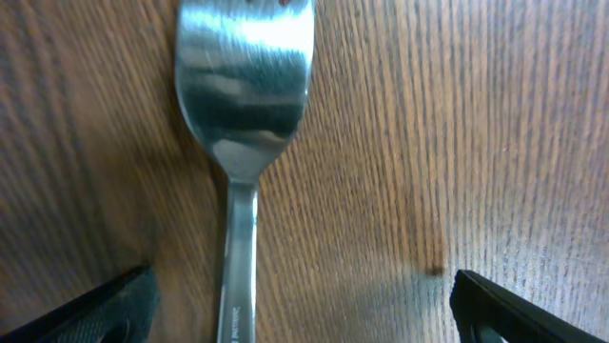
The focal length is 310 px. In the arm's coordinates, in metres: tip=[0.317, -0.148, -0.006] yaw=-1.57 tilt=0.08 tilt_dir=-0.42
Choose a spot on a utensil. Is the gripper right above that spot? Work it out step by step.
Utensil: at (244, 46)
Spot straight below the gripper: (300, 275)
Offset right in the image ≈ -0.012 m
Offset up in the image ≈ 0.068 m
Image right, in the arm's axes = (cos(yaw), sin(yaw)) = (cos(-1.57), sin(-1.57)) = (0.001, -1.000)
Image up, in the arm's axes = (-sin(yaw), cos(yaw)) = (1.000, 0.001)
Move = offset right × image right + offset up × image up = -0.012 × (0.001, -1.000) + 0.068 × (1.000, 0.001) = (0.068, 0.012) m
New position = tip + move = (0.317, -0.148) + (0.068, 0.012) = (0.385, -0.136) m
Length of the move = √(0.068² + 0.012²) = 0.069 m
Lined up (within 0.02 m)? 0.069 ≥ 0.02, so no
